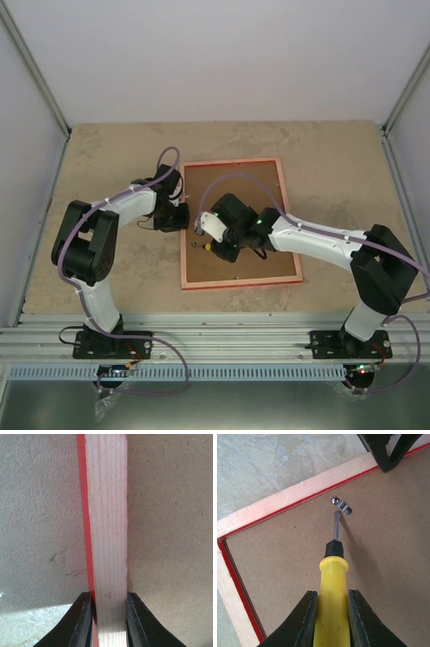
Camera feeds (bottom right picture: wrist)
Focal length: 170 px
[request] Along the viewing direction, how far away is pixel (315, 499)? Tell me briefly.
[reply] The camera's distance to pixel (315, 499) comes out to 17.1 centimetres.
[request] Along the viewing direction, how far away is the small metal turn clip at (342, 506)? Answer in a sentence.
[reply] The camera's distance to the small metal turn clip at (342, 506) comes out to 16.8 centimetres.
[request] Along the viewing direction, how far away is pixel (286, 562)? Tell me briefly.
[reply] The camera's distance to pixel (286, 562) comes out to 16.6 centimetres.
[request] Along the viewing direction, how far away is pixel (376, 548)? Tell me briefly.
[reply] The camera's distance to pixel (376, 548) comes out to 16.3 centimetres.
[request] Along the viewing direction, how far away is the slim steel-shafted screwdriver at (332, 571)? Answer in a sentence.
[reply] The camera's distance to the slim steel-shafted screwdriver at (332, 571) comes out to 10.2 centimetres.
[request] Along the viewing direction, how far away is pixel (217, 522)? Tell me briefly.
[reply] The camera's distance to pixel (217, 522) comes out to 17.9 centimetres.
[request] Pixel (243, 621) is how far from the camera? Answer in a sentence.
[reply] From where the picture was taken, pixel (243, 621) is about 16.8 centimetres away.
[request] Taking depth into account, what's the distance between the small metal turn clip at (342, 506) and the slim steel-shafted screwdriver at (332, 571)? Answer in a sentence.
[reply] The estimated distance from the slim steel-shafted screwdriver at (332, 571) to the small metal turn clip at (342, 506) is 8.5 centimetres.
